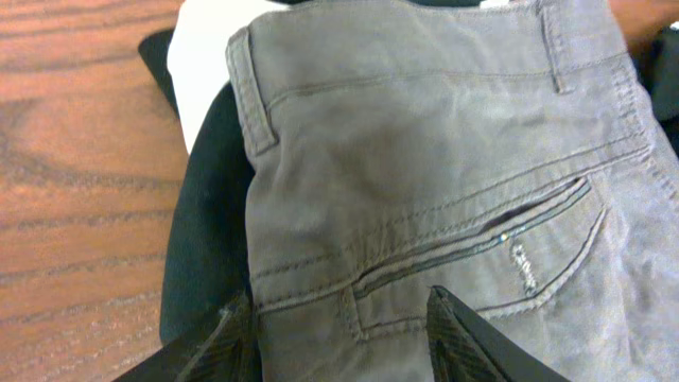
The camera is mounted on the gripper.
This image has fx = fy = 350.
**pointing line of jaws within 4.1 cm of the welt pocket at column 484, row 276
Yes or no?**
No

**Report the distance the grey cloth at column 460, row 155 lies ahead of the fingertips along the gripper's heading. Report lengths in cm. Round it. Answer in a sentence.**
Ignoring sideways offset, the grey cloth at column 460, row 155 is ahead of the fingertips along the tool axis by 9 cm.

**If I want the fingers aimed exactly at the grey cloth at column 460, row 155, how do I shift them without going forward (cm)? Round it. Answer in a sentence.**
To face the grey cloth at column 460, row 155 head-on, the hand should translate 6 cm to the right and 2 cm up.

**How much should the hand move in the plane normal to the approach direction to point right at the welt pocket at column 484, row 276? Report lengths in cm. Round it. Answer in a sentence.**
In gripper coordinates, pointing the fingers straight at the welt pocket at column 484, row 276 calls for a shift of 7 cm to the right and 3 cm down.

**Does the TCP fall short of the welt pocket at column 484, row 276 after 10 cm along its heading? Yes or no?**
No

